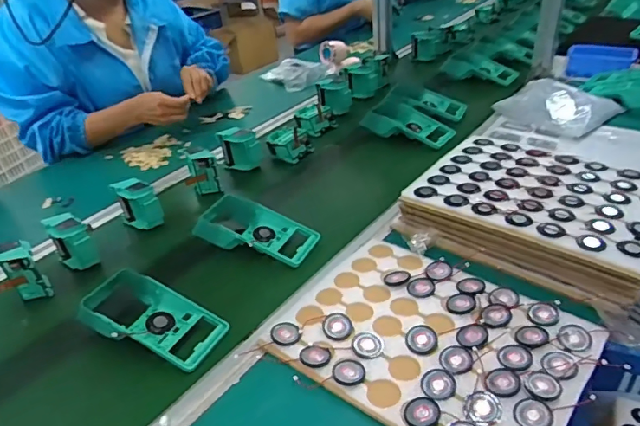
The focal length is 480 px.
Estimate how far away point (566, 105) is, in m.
0.95
